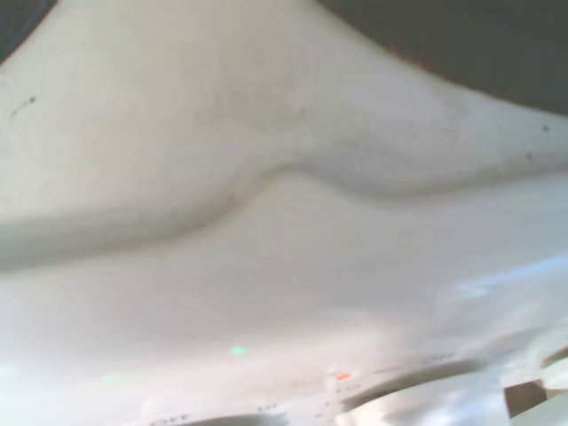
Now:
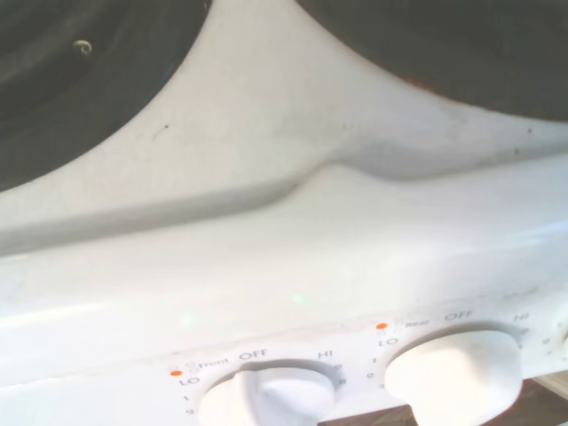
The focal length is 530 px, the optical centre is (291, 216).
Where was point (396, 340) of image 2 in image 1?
[358, 385]
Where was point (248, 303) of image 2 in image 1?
[161, 377]
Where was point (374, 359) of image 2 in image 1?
[327, 404]
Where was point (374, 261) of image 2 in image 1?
[344, 314]
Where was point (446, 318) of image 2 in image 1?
[424, 361]
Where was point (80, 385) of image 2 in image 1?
out of view
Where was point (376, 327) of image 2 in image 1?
[336, 378]
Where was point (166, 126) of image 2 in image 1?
[32, 99]
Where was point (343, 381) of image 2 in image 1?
[286, 425]
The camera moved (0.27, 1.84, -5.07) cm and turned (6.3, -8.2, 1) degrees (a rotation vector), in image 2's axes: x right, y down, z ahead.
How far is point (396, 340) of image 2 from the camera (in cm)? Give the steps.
Same point in image 1: (358, 385)
Lens distortion: small
Corrected for the turn = (358, 385) rotated by (-6.3, 8.2, -1) degrees = (446, 456)
Parallax in y = 456 - 340 = 116 px
Pixels from centre = 456 - 216 = 240 px
Depth = (focal length * move down - pixels from centre * move ahead) / parallax = (530 * 1.84 - 240 * (-5.07)) / 116 = (975.2 - (-1216.8)) / 116 = 2192 / 116 = 18.9 cm
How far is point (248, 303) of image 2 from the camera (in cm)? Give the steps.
Same point in image 1: (161, 377)
Lens distortion: small
Corrected for the turn = (161, 377) rotated by (-6.3, 8.2, -1) degrees = (239, 440)
Parallax in y = 440 - 303 = 137 px
Pixels from centre = 440 - 216 = 224 px
Depth = (focal length * move down - pixels from centre * move ahead) / parallax = (530 * 1.84 - 224 * (-5.07)) / 137 = (975.2 - (-1135.68)) / 137 = 2110.88 / 137 = 15.4 cm
